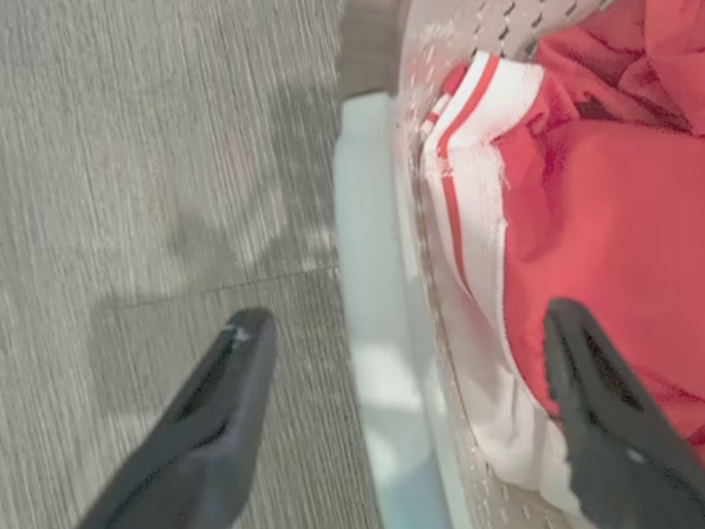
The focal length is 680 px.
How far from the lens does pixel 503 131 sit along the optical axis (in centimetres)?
20.8

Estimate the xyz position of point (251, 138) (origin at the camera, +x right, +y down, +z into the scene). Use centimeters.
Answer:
(-4.0, -5.1, 27.8)

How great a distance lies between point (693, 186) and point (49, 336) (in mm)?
249

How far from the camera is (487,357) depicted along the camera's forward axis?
0.210 metres

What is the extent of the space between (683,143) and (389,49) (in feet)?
0.418

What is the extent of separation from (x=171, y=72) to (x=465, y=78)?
13.5 cm

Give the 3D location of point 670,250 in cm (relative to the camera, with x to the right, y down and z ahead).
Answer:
(10.2, -0.4, 20.7)

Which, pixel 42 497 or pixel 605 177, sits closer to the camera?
pixel 605 177

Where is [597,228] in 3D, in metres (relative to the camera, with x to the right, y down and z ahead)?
(0.077, -0.011, 0.208)

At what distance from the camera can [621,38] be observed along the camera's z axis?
205 mm

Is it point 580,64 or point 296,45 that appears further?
point 296,45

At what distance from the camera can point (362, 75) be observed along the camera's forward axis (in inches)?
4.90

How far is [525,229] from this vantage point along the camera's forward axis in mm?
210

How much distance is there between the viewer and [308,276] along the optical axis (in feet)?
0.922

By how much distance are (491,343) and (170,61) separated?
0.171 metres

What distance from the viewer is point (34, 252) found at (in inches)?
11.25

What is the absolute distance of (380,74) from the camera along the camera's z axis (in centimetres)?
12.3

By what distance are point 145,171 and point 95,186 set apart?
21 mm

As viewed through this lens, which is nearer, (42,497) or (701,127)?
(701,127)

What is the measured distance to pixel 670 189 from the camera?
207mm
